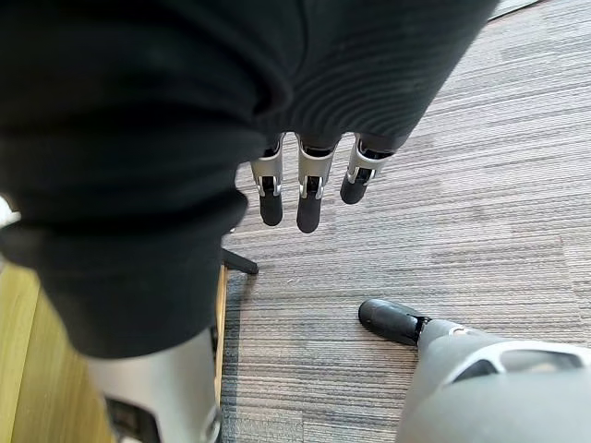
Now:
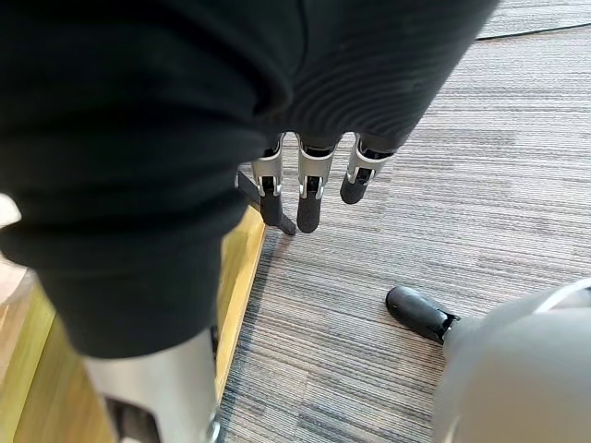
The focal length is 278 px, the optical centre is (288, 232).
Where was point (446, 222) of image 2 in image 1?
[393, 229]
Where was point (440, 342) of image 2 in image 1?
[417, 346]
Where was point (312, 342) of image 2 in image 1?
[299, 379]
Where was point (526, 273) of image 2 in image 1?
[477, 259]
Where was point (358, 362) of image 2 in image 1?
[348, 386]
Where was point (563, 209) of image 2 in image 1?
[492, 194]
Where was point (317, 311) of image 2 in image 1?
[296, 345]
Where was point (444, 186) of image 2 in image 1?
[384, 196]
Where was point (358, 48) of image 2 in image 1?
on the gripper
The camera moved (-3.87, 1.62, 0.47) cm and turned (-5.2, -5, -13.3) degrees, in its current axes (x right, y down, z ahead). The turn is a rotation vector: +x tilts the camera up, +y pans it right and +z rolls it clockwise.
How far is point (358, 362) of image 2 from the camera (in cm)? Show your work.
Match in image 1: (348, 386)
Lens distortion: small
Without the rotation = (348, 386) rotated by (5.2, 5, 13.3) degrees = (337, 369)
Disparity in x = 337 - 358 = -21 px
Pixels from centre = 337 - 288 = 49 px
Depth = (focal length * move right - pixels from centre * move ahead) / disparity = (278 * (-3.87) - 49 * 0.47) / (-21) = (-1075.86 - 23.03) / (-21) = -1098.89 / (-21) = 52.3 cm
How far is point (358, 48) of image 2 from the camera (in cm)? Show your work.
Match in image 1: it moves with the camera, so can't triangulate
Depth ≈ 4.9 cm
